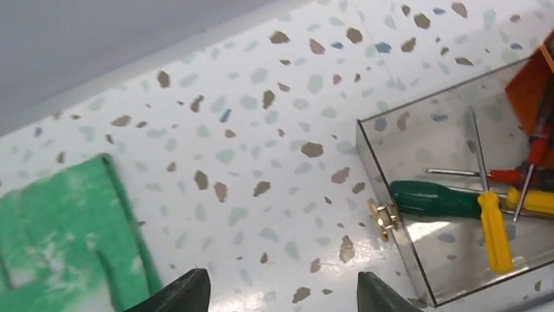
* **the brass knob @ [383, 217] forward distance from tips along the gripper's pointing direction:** 14 cm
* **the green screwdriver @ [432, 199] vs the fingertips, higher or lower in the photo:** higher
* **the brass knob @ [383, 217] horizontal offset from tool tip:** right: 8 cm
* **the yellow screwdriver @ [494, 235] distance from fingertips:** 23 cm
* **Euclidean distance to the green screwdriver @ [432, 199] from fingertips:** 23 cm
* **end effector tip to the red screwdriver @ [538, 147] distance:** 30 cm
